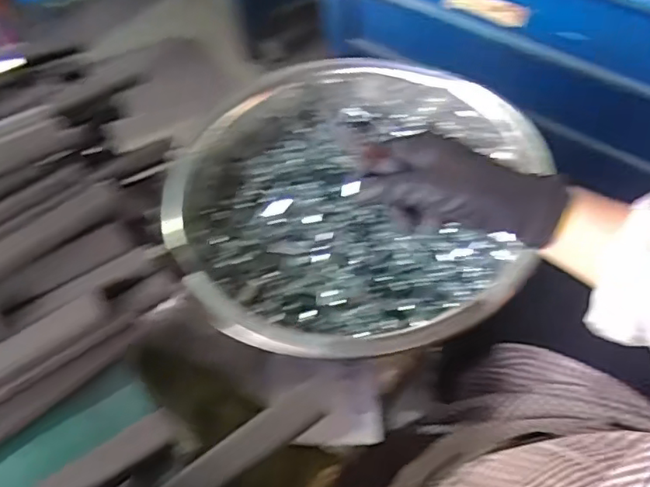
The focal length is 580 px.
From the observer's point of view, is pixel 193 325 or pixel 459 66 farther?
pixel 459 66

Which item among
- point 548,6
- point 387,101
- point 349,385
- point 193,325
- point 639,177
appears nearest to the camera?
point 349,385

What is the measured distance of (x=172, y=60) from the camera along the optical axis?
6.064 feet

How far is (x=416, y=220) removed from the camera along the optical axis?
0.437 m

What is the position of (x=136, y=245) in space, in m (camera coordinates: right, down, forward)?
(-0.157, 0.002, 0.480)

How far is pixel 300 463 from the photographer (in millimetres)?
517

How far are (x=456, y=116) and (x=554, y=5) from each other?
304 millimetres

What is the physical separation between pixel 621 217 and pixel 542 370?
179mm

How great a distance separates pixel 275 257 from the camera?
1.877 feet

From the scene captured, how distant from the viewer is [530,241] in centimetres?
43.5

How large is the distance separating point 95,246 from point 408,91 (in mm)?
405

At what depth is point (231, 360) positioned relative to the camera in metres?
0.577

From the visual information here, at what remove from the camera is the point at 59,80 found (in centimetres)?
62.0

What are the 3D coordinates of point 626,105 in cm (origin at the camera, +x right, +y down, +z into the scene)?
(45.4, -20.8, 86.9)

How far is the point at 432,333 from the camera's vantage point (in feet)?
1.561

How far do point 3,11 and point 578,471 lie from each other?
1.667 metres

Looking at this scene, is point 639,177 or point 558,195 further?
point 639,177

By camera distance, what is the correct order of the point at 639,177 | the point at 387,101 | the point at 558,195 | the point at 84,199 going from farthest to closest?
the point at 639,177
the point at 387,101
the point at 84,199
the point at 558,195

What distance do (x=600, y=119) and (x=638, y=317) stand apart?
589 millimetres

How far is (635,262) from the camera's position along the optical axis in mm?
405

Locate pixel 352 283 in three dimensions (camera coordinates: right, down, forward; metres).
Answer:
(0.027, 0.040, 0.578)

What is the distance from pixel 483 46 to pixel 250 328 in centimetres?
69.9

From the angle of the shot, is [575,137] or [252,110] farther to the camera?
[575,137]
